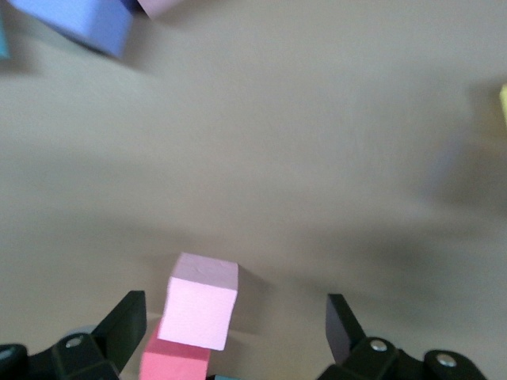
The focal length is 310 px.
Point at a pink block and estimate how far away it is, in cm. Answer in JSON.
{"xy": [203, 283], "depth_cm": 26.6}
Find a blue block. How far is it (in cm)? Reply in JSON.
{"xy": [97, 24], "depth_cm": 24.6}
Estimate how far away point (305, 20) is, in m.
0.295
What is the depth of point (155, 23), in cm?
29.0
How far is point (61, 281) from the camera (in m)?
0.323
